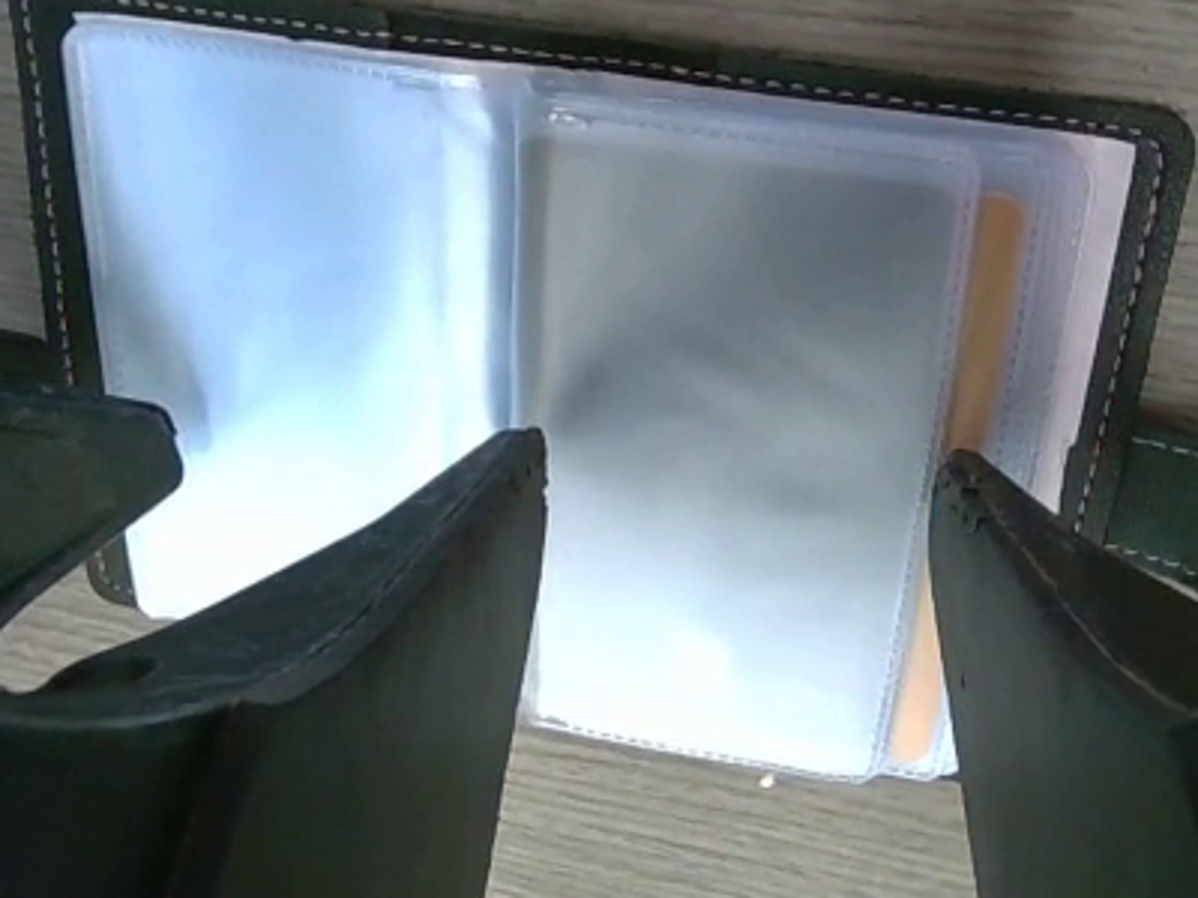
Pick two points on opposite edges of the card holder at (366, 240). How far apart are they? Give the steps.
True span ≈ 15.5 cm
Opposite edges: (52, 320), (1113, 459)
Apparent span = √((1113 − 52)² + (459 − 320)²) = 1070 px
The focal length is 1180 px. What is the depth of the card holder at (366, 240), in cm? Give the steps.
Depth = focal length × true span / apparent span = 1180 × 15.5 / 1070 = 17.1 cm
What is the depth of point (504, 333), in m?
0.16
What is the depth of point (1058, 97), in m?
0.14
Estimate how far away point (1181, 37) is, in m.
0.14
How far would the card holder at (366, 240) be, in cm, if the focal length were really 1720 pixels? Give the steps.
Depth = focal length × true span / apparent span = 1720 × 15.5 / 1070 = 24.9 cm
